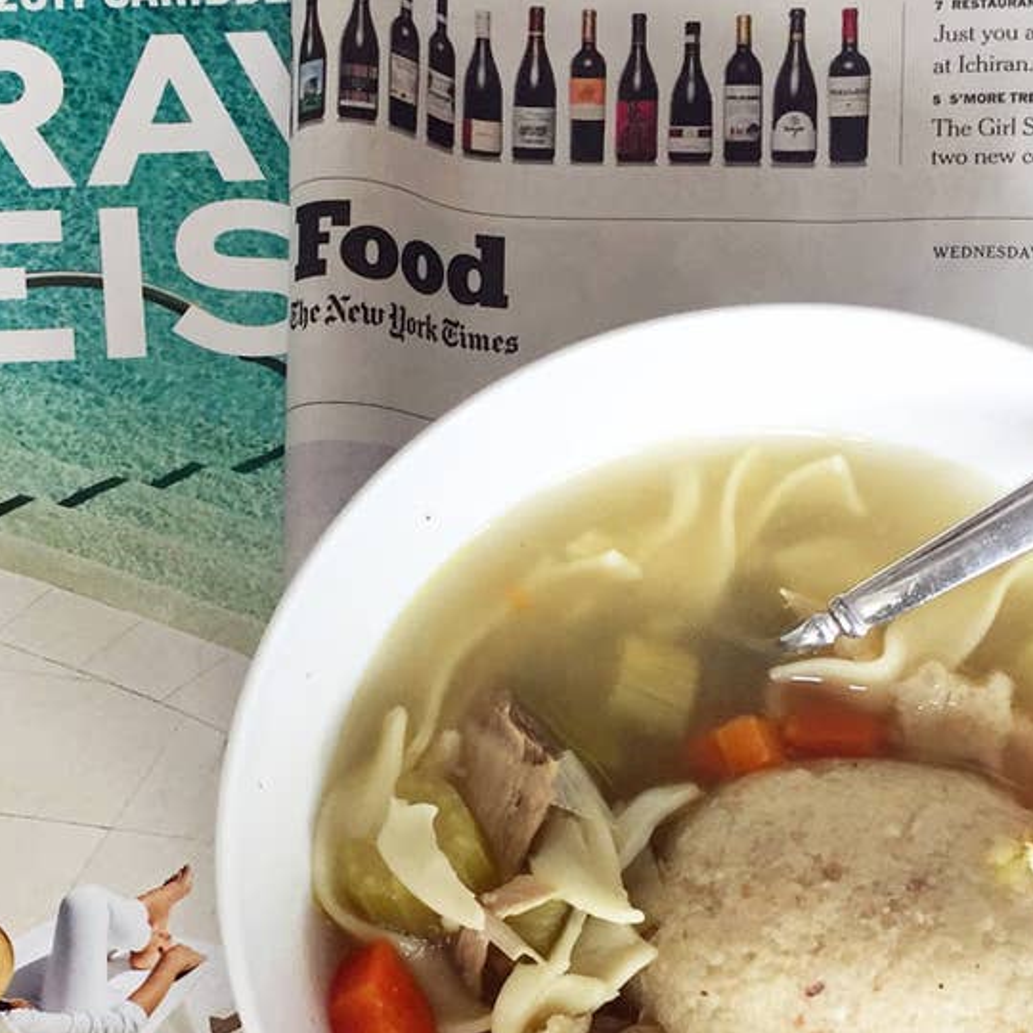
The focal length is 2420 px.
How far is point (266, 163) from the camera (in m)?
0.419
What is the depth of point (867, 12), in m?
0.409
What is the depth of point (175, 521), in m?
0.410
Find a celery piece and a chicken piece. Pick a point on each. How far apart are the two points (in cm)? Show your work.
Celery piece: pixel (387, 884), depth ~ 36.3 cm
Chicken piece: pixel (505, 777), depth ~ 37.1 cm
Offset in the image plane ~ 2.4 cm
Depth offset = 37.1 - 36.3 = 0.8 cm
Straight-line distance = sqrt(offset in the image plane**2 + depth offset**2) = sqrt(2.4**2 + 0.8**2) = 2.5 cm
